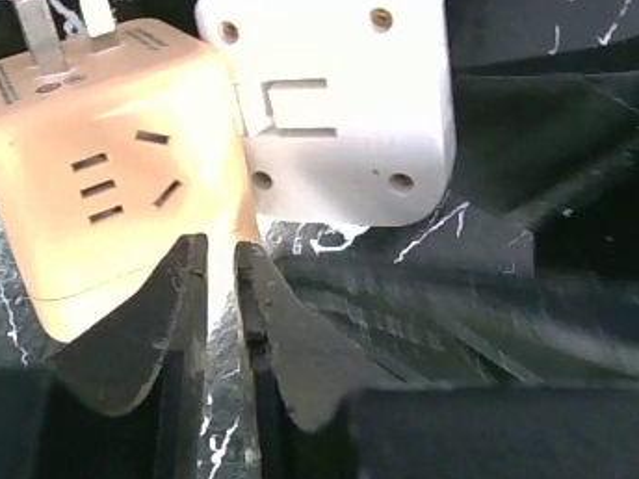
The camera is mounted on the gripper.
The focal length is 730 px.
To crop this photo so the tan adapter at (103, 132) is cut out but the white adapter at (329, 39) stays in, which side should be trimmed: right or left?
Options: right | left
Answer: left
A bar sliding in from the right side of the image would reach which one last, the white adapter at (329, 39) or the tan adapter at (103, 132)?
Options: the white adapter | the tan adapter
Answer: the tan adapter
